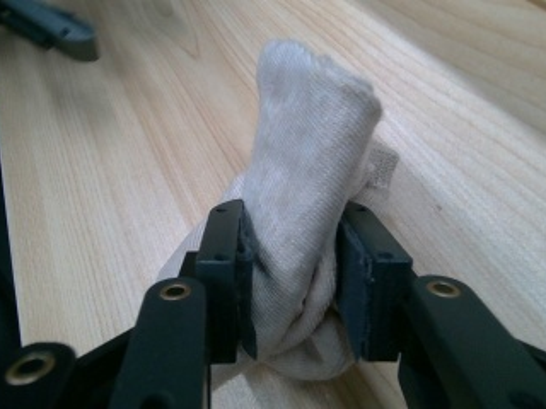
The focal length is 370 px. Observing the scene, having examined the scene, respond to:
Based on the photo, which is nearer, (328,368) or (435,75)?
(328,368)

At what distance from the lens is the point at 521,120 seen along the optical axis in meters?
0.127

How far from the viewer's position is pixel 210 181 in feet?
0.502

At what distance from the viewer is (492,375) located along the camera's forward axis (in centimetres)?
4.9

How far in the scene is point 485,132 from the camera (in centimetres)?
12.9

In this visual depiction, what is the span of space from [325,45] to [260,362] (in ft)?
0.444

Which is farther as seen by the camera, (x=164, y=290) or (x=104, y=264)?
(x=104, y=264)

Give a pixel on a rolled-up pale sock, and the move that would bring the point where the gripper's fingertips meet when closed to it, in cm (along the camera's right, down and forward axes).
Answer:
[314, 109], offset (0.5, -2.6, -3.5)

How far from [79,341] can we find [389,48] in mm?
171

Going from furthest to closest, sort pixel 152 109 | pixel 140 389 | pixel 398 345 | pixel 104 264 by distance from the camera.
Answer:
pixel 152 109 → pixel 104 264 → pixel 398 345 → pixel 140 389

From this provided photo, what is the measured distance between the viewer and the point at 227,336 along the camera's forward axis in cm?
7.3

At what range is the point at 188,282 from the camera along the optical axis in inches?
2.71

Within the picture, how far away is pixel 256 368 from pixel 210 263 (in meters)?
0.061

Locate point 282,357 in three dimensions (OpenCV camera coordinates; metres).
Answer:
(0.002, 0.037, 0.090)

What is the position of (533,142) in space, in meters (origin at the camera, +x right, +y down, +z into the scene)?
(0.084, -0.020, 0.123)

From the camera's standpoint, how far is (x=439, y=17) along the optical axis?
0.512ft

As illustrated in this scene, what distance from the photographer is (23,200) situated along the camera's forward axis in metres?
0.183

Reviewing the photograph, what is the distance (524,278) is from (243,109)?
0.120 meters
